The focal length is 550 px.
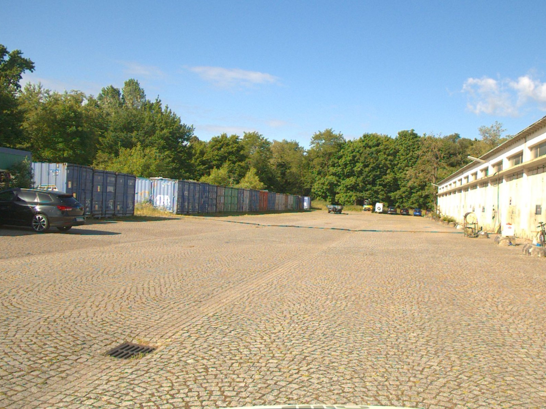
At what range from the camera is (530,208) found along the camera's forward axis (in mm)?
28820

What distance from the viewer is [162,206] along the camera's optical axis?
42395 millimetres

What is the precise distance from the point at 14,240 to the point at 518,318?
1504 centimetres

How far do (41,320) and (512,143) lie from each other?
1268 inches

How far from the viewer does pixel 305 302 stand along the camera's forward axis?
28.9ft

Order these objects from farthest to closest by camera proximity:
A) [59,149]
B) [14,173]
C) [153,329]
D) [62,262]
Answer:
[59,149] → [14,173] → [62,262] → [153,329]

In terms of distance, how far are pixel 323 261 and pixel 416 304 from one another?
642 cm

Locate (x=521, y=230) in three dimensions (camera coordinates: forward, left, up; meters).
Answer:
(29.85, -13.73, -1.37)

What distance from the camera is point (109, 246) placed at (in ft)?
56.4

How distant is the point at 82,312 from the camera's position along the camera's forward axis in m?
7.50

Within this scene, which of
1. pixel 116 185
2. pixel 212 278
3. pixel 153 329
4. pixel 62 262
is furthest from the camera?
pixel 116 185

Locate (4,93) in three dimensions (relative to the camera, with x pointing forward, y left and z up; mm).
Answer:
(52927, 25223, 9960)

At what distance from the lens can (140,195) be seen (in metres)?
42.8

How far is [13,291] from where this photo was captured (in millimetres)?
8758

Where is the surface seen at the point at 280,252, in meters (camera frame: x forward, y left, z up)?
(17.48, -0.24, -1.45)

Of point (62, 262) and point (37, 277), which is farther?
point (62, 262)

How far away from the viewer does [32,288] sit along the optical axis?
9.06 m

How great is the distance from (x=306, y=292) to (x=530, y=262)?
9.33 metres

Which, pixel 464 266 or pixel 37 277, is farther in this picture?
pixel 464 266

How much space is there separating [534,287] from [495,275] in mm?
1686

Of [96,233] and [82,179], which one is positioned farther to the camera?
[82,179]

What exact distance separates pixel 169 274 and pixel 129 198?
2431 centimetres

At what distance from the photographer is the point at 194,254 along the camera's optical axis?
50.6 ft
